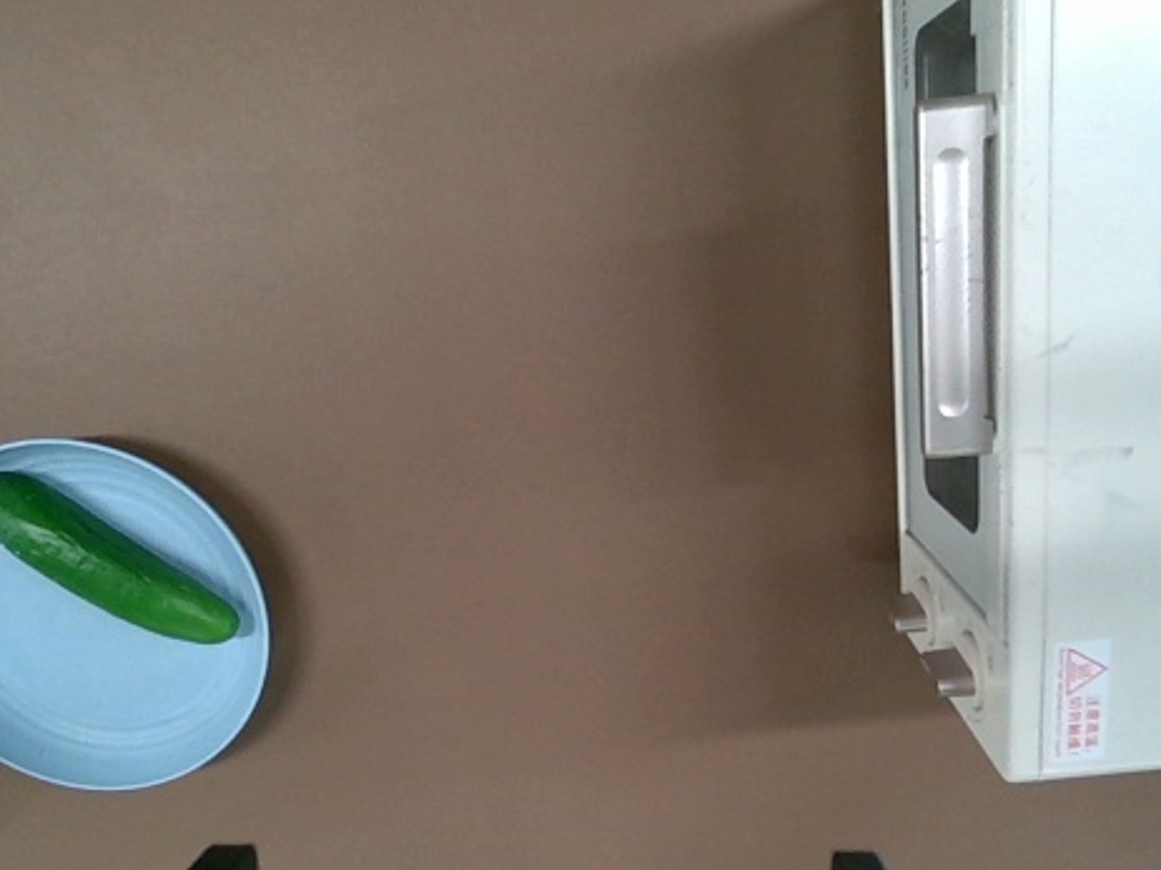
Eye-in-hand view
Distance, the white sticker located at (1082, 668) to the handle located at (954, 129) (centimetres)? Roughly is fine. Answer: 22 cm
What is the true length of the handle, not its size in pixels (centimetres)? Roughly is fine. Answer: 13 cm
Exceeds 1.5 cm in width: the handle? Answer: Yes
